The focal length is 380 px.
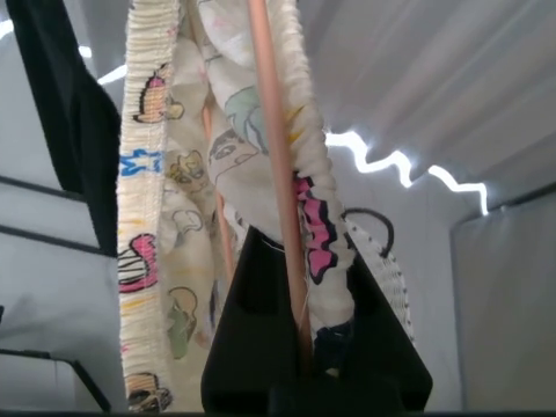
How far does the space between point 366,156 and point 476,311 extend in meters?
0.655

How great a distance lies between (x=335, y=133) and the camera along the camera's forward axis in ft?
4.587

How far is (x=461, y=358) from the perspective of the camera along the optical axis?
1.285 metres

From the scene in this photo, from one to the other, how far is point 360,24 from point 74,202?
3.100 feet

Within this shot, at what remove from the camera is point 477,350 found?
4.093ft

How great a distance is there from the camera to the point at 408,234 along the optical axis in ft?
4.612

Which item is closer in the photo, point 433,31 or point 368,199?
point 433,31

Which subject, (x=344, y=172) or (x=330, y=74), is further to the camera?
(x=344, y=172)

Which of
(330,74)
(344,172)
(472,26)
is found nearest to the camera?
(472,26)

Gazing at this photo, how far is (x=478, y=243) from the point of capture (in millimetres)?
1373

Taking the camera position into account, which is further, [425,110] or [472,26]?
[425,110]

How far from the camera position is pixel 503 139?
124.1cm

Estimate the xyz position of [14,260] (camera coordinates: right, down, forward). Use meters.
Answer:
(-0.729, 0.143, 0.989)

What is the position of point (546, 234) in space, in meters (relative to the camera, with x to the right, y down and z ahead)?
(0.823, 0.080, 1.173)

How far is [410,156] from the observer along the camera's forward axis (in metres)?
1.427

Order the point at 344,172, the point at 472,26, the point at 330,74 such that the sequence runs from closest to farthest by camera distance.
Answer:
the point at 472,26, the point at 330,74, the point at 344,172

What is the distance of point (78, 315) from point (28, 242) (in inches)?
9.97

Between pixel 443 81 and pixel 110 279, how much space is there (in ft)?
3.629

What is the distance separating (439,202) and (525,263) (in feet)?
1.257

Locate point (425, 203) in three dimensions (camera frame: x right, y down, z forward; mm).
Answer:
(571, -20, 1471)

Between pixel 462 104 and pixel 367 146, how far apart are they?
0.356m

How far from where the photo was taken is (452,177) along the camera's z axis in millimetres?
1518

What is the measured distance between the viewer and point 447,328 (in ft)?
4.342
